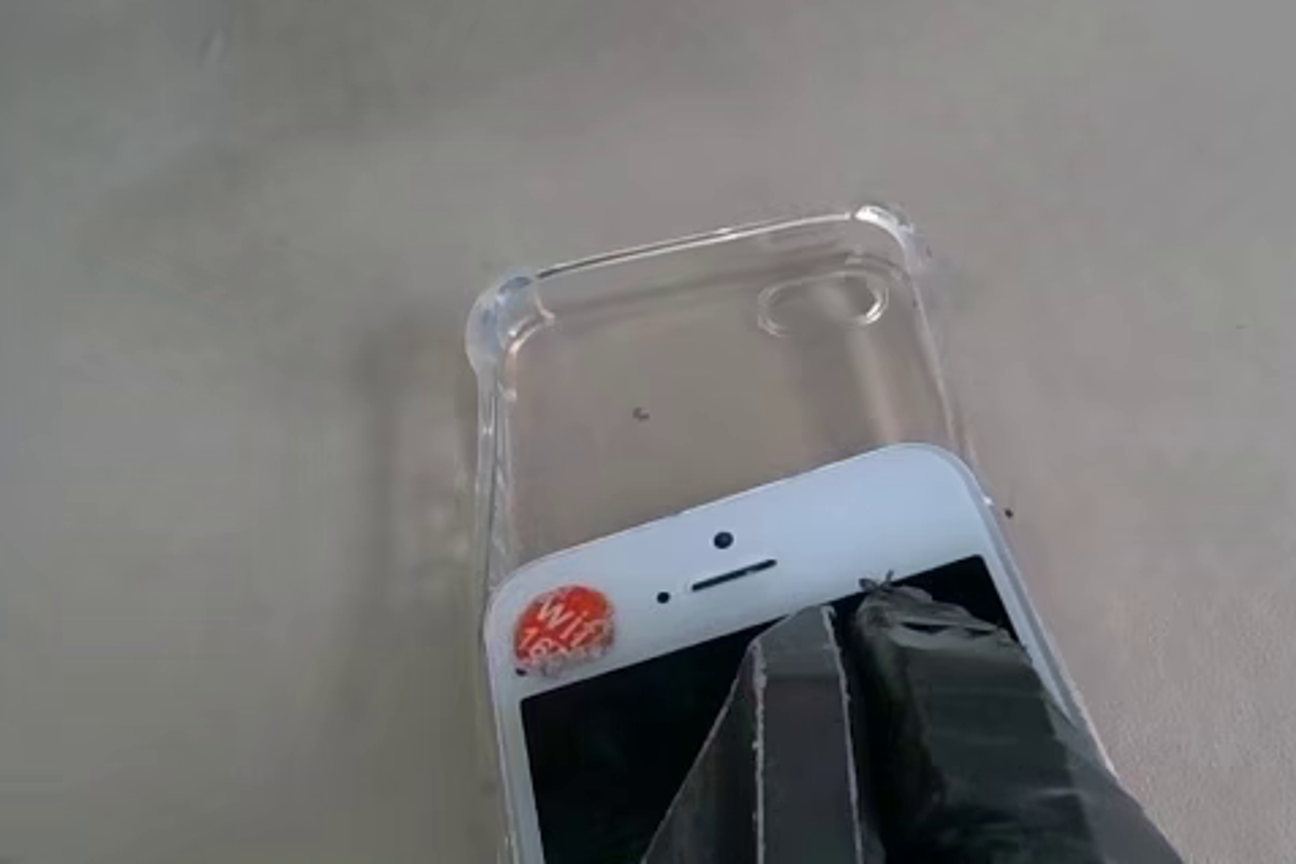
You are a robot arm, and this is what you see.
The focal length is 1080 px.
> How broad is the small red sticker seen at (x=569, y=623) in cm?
1.1
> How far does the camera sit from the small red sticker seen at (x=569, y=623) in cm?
11.1
